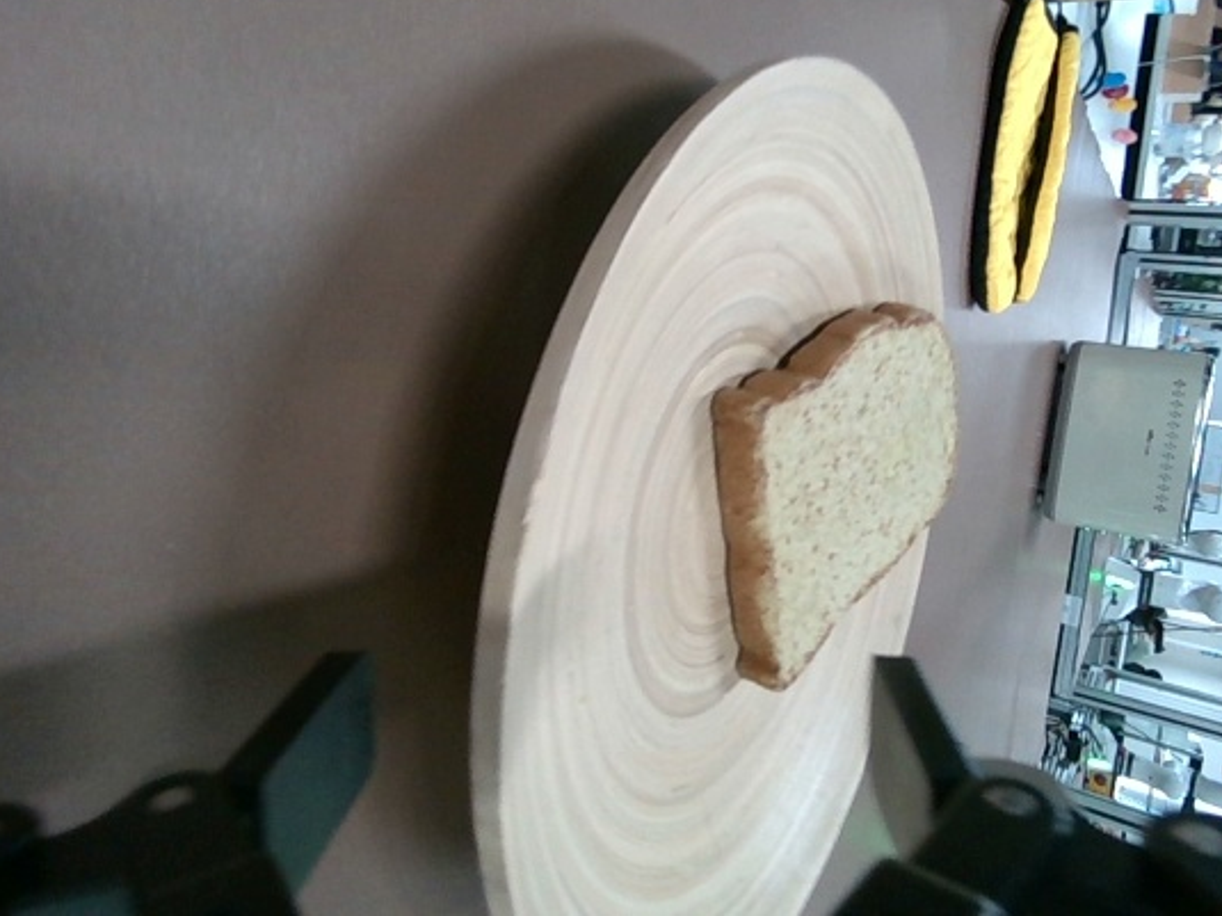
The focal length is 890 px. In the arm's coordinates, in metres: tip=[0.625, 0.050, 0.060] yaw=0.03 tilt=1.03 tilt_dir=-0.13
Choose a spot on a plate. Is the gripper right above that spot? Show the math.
Plate: pixel (626, 574)
Spot straight below the gripper: (519, 677)
Offset right in the picture ~ 0.074 m
Offset up in the picture ~ -0.013 m (measured in the arm's xy plane; from this camera angle, the point appears above the landing spot)
Picture right, in the arm's axes = (cos(yaw), sin(yaw)) = (cos(0.03), sin(0.03)) = (1.000, 0.030)
Picture up, in the arm's axes = (-sin(yaw), cos(yaw)) = (-0.030, 1.000)
Move = offset right * picture right + offset up * picture up = 0.074 * (1.000, 0.030) + (-0.013) * (-0.030, 1.000) = (0.074, -0.011) m
Goal = tip + move = (0.625, 0.050) + (0.074, -0.011) = (0.699, 0.039) m
Distance to move = sqrt(0.074**2 + (-0.011)**2) = 0.075 m
Lined up (within 0.02 m)? 0.075 >= 0.02, so no
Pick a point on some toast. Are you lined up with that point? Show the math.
Toast: pixel (841, 483)
Spot straight below the gripper: (519, 677)
Offset right in the picture ~ 0.181 m
Offset up in the picture ~ -0.015 m (measured in the arm's xy plane; from this camera angle, the point appears above the landing spot)
Picture right, in the arm's axes = (cos(yaw), sin(yaw)) = (cos(0.03), sin(0.03)) = (1.000, 0.030)
Picture up, in the arm's axes = (-sin(yaw), cos(yaw)) = (-0.030, 1.000)
Move = offset right * picture right + offset up * picture up = 0.181 * (1.000, 0.030) + (-0.015) * (-0.030, 1.000) = (0.181, -0.010) m
Goal = tip + move = (0.625, 0.050) + (0.181, -0.010) = (0.806, 0.040) m
Distance to move = sqrt(0.181**2 + (-0.010)**2) = 0.181 m
Lined up (within 0.02 m)? 0.181 >= 0.02, so no
